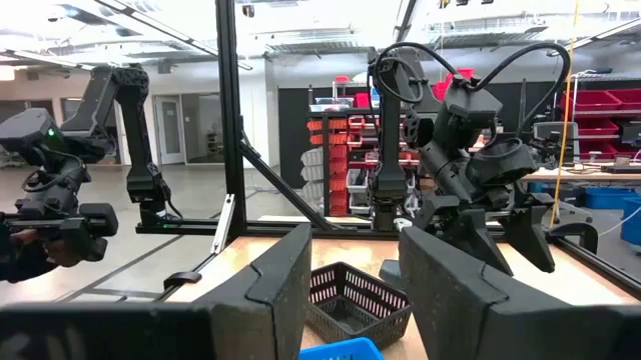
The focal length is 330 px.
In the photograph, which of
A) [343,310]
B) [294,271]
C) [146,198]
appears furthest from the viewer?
[146,198]

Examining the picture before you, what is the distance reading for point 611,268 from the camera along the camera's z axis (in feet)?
1.738

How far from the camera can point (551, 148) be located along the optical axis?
2.549m

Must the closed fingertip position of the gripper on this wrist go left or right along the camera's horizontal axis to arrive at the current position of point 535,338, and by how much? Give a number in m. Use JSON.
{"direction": "right", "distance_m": 0.020}

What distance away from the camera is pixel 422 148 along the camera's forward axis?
1.509ft

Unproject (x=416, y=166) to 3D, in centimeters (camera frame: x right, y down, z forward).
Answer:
(60.0, -9.9, 206.3)

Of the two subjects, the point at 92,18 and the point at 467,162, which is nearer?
the point at 467,162

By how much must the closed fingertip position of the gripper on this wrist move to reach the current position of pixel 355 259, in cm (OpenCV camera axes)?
(5.4, 13.1, 51.6)

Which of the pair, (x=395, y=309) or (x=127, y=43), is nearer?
(x=395, y=309)

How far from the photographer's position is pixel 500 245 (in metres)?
0.673

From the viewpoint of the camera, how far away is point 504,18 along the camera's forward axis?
3852 millimetres

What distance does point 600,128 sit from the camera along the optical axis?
3108 millimetres

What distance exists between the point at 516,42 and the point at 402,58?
15.913 feet

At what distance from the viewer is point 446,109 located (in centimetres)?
39.7

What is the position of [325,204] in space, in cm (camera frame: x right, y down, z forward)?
(2.6, 17.2, 249.0)

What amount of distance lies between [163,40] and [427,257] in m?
5.215

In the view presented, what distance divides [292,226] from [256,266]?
0.714 meters

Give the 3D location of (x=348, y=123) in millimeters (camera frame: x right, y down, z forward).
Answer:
(194, -430, 2388)

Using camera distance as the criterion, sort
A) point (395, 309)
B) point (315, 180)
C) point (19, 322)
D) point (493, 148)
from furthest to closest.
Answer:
point (315, 180), point (395, 309), point (493, 148), point (19, 322)

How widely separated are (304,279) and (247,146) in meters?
0.680

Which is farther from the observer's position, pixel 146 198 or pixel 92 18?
pixel 92 18

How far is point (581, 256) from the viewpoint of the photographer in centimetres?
58.9

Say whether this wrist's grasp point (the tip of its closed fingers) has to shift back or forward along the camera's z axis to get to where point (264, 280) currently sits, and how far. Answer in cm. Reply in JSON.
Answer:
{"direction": "back", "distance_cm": 4.2}

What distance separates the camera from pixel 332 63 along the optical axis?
4.682 metres

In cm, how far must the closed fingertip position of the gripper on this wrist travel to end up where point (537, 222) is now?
35.3

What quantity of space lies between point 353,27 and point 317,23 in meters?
0.460

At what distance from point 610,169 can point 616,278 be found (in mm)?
2298
